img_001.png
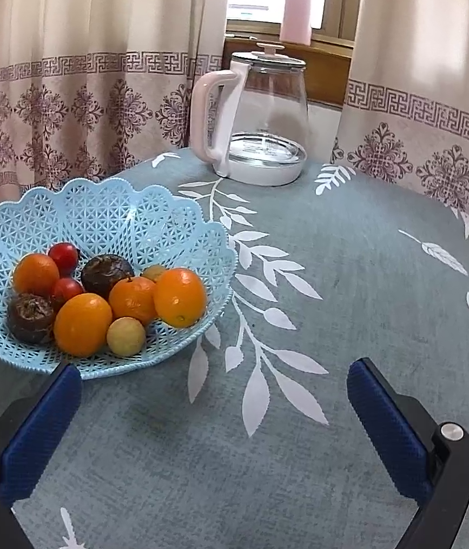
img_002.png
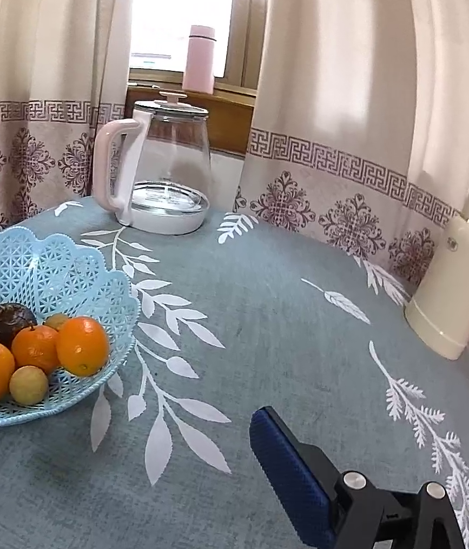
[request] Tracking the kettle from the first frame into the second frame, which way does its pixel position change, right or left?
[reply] left
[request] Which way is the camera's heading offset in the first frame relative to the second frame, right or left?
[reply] left
